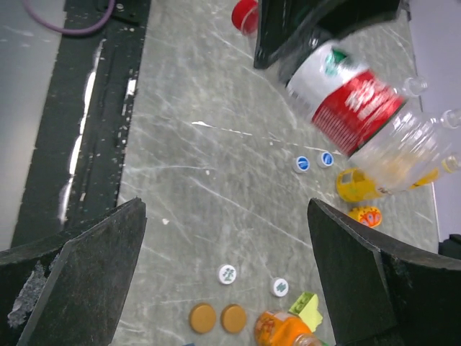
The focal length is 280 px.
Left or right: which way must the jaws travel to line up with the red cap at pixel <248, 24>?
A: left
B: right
B
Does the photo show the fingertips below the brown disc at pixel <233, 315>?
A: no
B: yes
A
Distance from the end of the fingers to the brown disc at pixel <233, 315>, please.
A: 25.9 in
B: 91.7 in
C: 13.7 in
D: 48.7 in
C
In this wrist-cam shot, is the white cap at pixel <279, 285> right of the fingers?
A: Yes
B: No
A
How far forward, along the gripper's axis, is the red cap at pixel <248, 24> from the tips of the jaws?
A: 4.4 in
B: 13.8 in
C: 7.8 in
C
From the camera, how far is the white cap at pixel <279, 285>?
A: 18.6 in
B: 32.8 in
A
